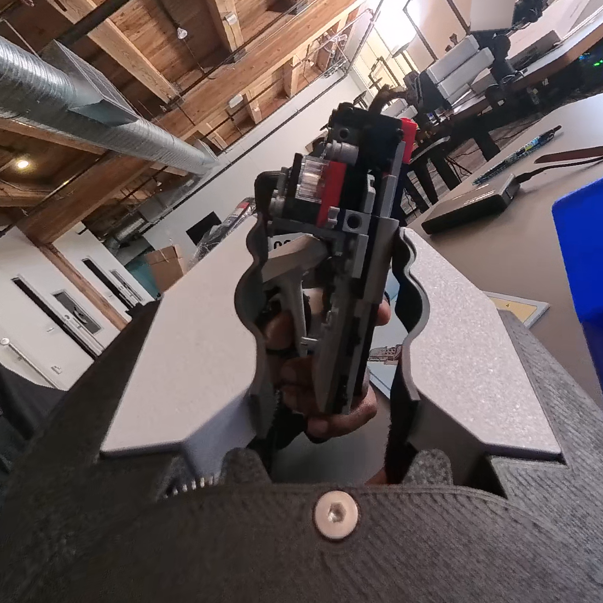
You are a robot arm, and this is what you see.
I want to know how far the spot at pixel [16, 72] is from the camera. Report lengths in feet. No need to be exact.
7 ft
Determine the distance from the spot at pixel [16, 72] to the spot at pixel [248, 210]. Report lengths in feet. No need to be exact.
6 ft
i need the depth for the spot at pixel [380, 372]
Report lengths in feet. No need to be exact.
1 ft
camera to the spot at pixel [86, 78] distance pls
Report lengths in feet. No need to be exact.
9 ft
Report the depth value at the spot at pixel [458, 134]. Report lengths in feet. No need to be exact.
5 ft
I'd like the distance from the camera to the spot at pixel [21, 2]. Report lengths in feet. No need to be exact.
7 ft
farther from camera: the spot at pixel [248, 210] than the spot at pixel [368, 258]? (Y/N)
Y
